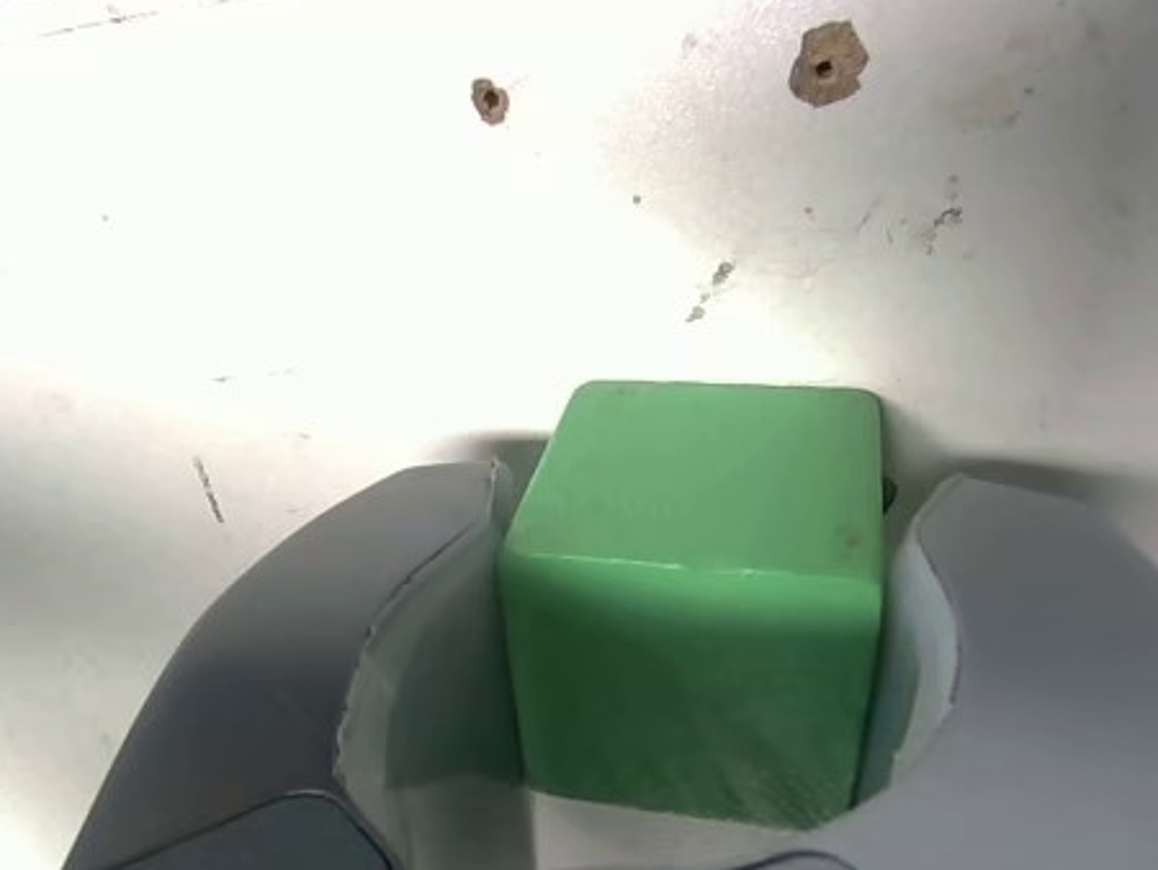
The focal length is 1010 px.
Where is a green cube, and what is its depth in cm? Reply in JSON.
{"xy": [690, 564], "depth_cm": 10.3}
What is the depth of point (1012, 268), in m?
0.114
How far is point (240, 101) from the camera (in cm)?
12.8
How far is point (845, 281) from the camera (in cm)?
12.0
